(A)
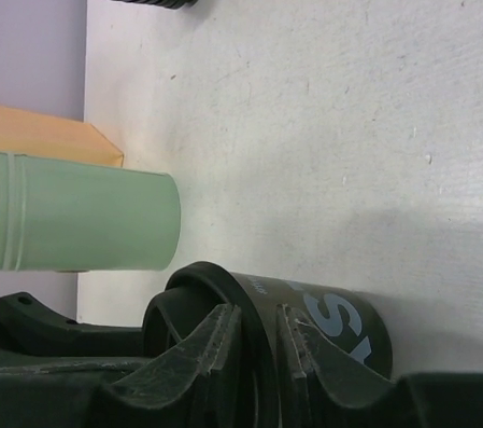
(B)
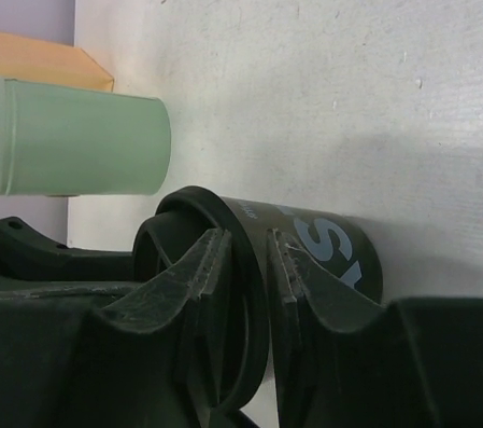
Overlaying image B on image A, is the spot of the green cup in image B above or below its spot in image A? above
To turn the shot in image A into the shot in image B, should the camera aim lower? yes
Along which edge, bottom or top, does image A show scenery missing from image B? top
